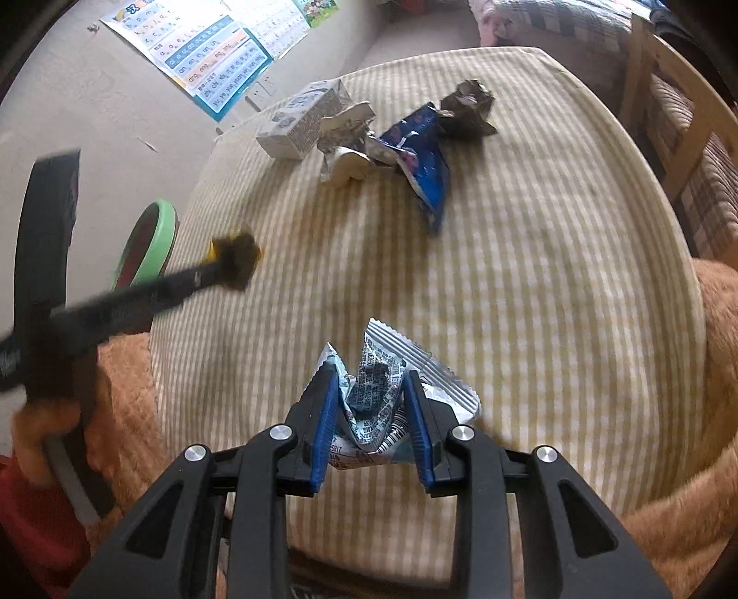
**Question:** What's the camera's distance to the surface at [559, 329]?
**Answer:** 134 mm, roughly.

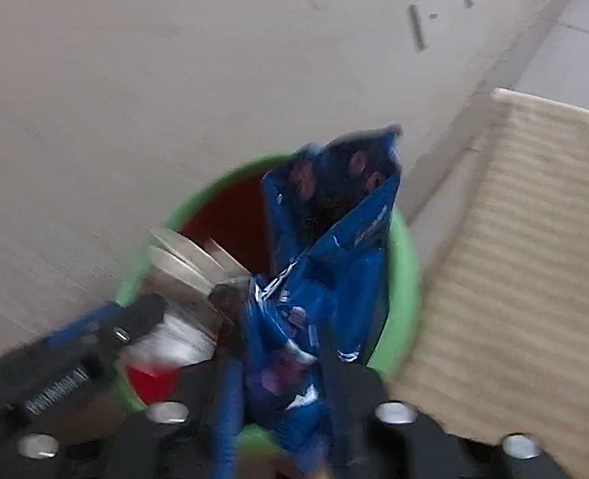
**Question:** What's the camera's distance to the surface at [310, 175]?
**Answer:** 160 mm, roughly.

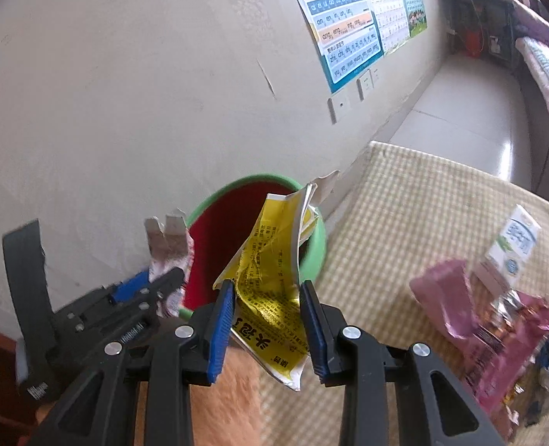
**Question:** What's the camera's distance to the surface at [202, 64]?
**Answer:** 353 mm, roughly.

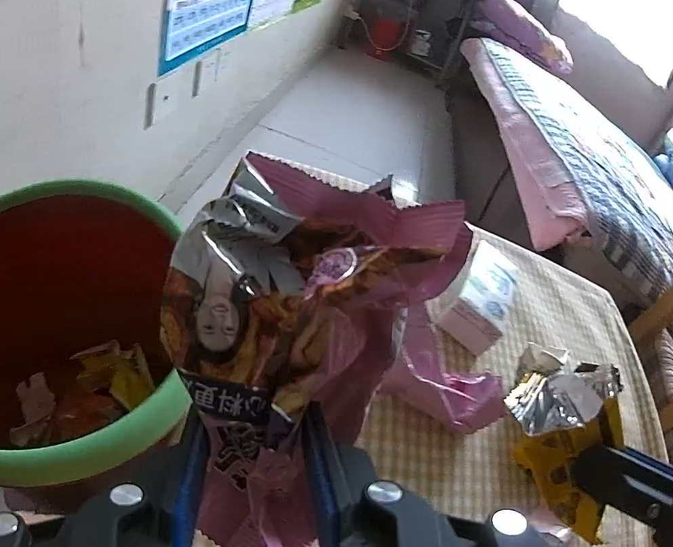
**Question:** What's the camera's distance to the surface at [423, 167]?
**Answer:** 1524 mm, roughly.

